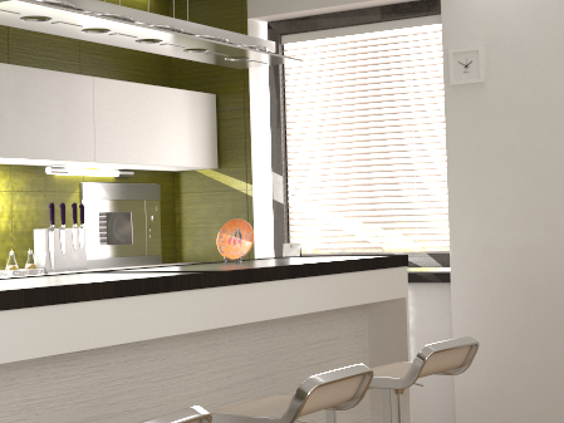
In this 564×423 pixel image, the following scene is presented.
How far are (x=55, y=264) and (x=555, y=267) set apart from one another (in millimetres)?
2449

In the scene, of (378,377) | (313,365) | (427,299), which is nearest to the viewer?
(378,377)

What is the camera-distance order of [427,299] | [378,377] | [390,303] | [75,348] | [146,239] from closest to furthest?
[75,348] < [378,377] < [390,303] < [427,299] < [146,239]

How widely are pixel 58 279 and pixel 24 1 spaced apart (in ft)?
3.10

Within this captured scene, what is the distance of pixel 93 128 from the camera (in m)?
5.57

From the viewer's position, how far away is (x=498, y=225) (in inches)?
215

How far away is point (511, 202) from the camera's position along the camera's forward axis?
214 inches

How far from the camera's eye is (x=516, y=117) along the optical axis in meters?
5.41

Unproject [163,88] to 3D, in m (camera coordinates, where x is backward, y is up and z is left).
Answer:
(-6.06, 0.67, 0.64)

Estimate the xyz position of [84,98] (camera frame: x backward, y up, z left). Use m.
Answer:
(-5.52, 0.56, 0.97)

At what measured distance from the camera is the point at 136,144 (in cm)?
584

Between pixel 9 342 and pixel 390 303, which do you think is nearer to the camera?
pixel 9 342

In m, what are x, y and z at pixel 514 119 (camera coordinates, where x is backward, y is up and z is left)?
(-5.42, 0.45, -1.14)

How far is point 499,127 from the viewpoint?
215 inches

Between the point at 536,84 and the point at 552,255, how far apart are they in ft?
2.71

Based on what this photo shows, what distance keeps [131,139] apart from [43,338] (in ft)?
9.07

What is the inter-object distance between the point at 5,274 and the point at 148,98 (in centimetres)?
125

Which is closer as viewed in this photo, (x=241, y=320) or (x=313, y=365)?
(x=241, y=320)

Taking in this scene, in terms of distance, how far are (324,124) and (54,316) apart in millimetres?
3359

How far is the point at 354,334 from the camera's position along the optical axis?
5.13 meters

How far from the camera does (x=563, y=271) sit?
17.4 feet

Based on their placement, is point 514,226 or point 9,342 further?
point 514,226

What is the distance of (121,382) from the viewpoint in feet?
12.3
